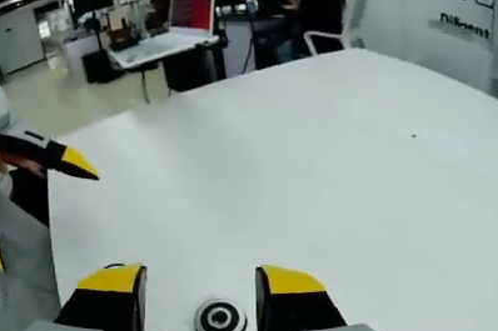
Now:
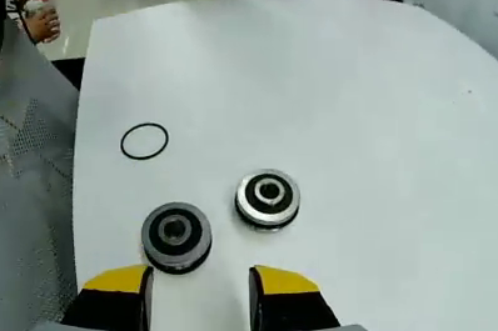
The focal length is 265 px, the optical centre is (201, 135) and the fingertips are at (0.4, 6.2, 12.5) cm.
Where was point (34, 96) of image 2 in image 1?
[9, 235]
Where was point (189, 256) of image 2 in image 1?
out of view
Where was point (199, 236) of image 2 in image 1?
out of view
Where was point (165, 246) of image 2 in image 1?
out of view
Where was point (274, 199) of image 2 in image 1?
[225, 323]
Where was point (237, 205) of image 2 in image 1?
out of view
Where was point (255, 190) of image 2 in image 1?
[208, 320]
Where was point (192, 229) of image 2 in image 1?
out of view
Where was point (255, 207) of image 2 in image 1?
out of view
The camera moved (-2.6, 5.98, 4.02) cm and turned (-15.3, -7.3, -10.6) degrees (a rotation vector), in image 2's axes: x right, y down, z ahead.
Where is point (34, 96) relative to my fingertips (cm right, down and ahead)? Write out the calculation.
Match in image 1: (9, 235)
Lens distortion: too large to triangulate
Depth by eye ~ 23.6 cm
Right of the camera ~ -17.5 cm
Down from the camera ~ -4.1 cm
Offset = (right, down, depth) - fingertips = (-17.5, -4.1, 23.6) - (0.4, 6.2, 12.5) = (-17.9, -10.3, 11.1) cm
Between the fingers? no
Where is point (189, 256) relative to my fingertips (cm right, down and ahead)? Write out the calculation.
Match in image 1: out of view, so can't triangulate
Depth by eye ~ 13.5 cm
Right of the camera ~ -0.6 cm
Down from the camera ~ 6.7 cm
Offset = (right, down, depth) - fingertips = (-0.6, 6.7, 13.5) - (0.4, 6.2, 12.5) = (-1.0, 0.5, 1.0) cm
Between the fingers? maybe
